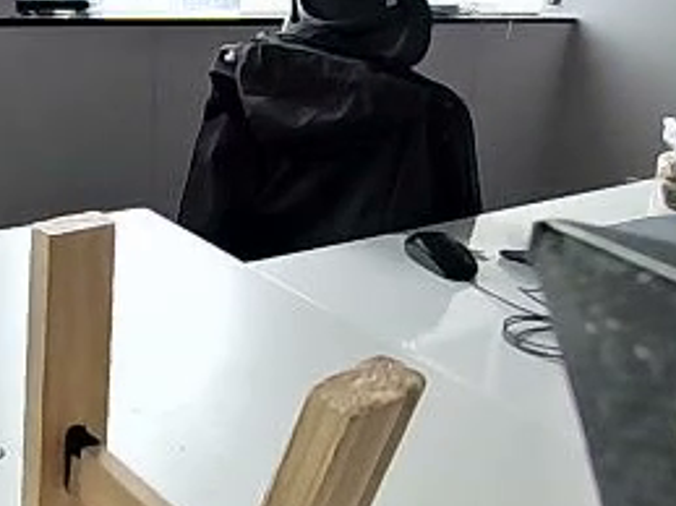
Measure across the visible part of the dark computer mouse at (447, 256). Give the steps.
Physical size ≈ 9.0 cm
Opposite edges: (409, 237), (476, 271)
Apparent size = sqrt((476 - 409)^2 + (271 - 237)^2) = 75 px
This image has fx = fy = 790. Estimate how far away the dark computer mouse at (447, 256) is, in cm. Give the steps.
Depth = focal length * physical size / apparent size = 790 * 9.0 / 75 = 94.8 cm
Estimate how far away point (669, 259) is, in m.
0.076
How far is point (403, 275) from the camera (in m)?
0.917
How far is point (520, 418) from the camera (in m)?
0.637
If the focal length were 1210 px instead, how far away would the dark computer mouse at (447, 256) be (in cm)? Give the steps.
Depth = focal length * physical size / apparent size = 1210 * 9.0 / 75 = 145.2 cm
